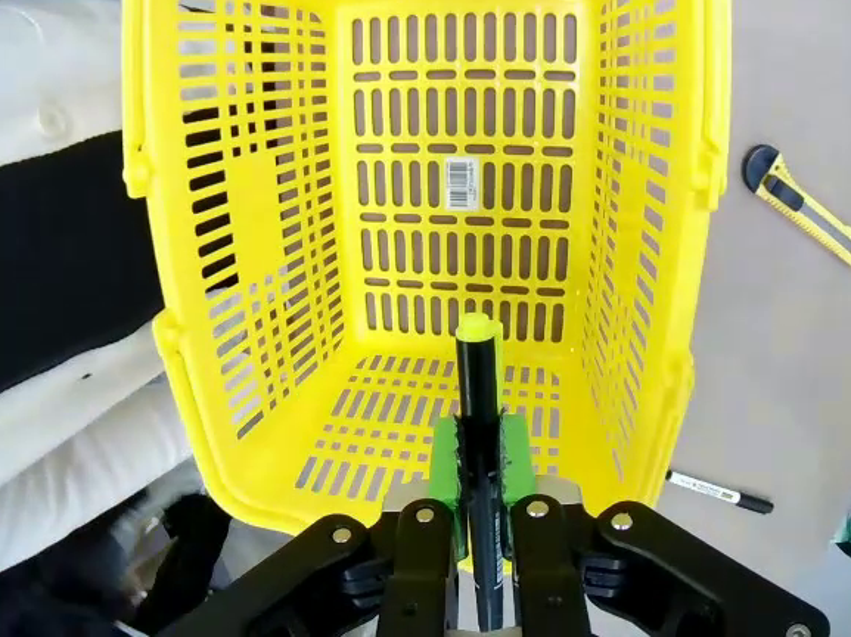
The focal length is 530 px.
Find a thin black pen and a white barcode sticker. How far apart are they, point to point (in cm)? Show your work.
Thin black pen: at (475, 357), depth ≈ 13.3 cm
White barcode sticker: at (463, 183), depth ≈ 38.2 cm
Gap across the image ≈ 9.3 cm
Depth gap = 38.2 - 13.3 = 24.9 cm
Total distance = √(gap across the image² + depth gap²) = √(9.3² + 24.9²) = 26.6 cm
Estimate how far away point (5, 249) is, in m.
0.232
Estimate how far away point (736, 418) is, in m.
0.427
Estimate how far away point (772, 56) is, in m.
0.316
